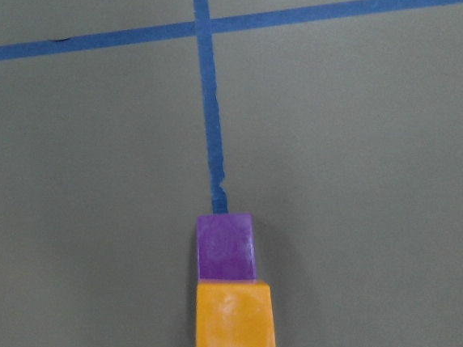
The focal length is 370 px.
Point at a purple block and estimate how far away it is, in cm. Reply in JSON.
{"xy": [224, 248], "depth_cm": 20.0}
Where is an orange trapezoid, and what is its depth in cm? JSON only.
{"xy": [234, 321], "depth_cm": 15.6}
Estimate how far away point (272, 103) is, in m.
0.235
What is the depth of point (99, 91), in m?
0.245
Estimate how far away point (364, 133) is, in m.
0.229
